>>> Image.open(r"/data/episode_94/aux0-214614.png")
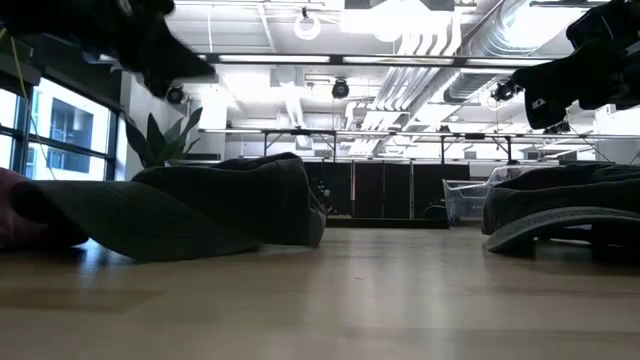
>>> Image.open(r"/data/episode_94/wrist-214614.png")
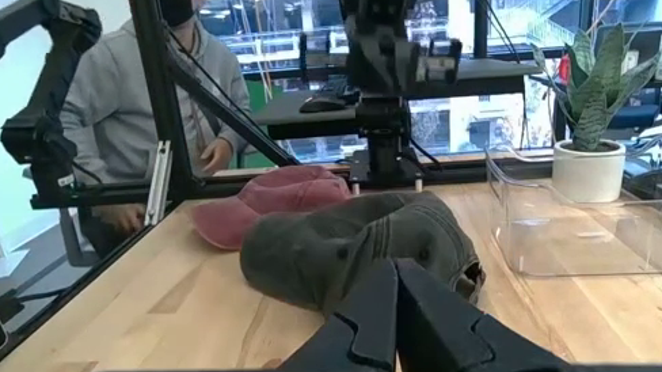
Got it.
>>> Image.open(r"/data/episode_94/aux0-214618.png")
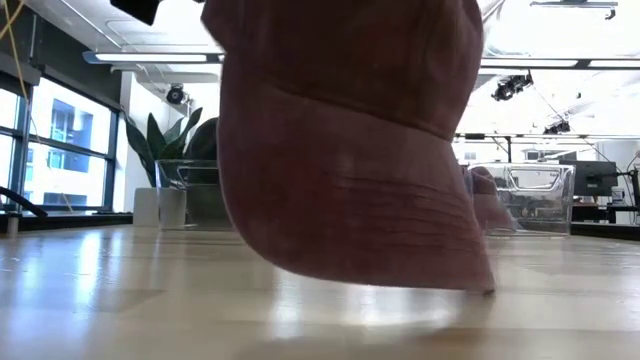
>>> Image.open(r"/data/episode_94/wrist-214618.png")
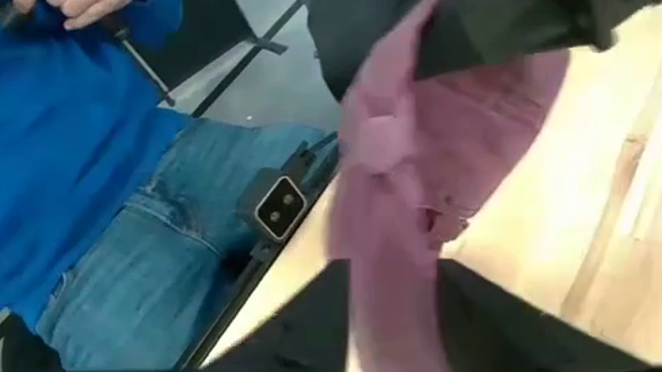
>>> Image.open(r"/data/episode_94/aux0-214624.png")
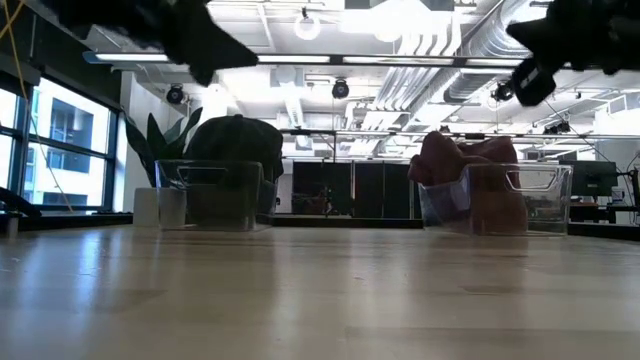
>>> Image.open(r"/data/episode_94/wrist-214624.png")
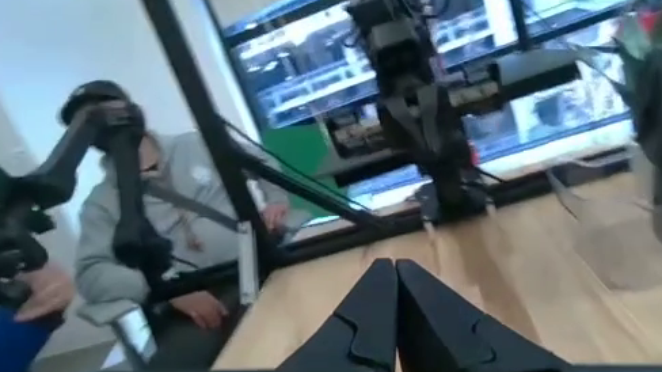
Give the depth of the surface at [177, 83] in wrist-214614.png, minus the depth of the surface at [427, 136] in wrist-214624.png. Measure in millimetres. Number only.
345
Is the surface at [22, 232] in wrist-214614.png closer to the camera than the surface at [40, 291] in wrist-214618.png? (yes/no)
no
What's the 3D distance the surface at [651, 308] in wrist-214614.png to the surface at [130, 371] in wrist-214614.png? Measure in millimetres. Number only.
458
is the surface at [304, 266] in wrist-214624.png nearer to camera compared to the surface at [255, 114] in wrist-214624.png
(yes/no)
yes
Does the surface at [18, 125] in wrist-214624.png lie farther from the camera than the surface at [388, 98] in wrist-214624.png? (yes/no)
yes
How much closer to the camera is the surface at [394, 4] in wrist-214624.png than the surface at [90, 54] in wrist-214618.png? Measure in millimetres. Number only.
107
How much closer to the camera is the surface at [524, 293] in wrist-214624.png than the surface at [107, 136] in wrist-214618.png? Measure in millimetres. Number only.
98
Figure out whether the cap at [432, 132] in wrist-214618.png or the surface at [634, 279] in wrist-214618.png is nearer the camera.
cap at [432, 132] in wrist-214618.png
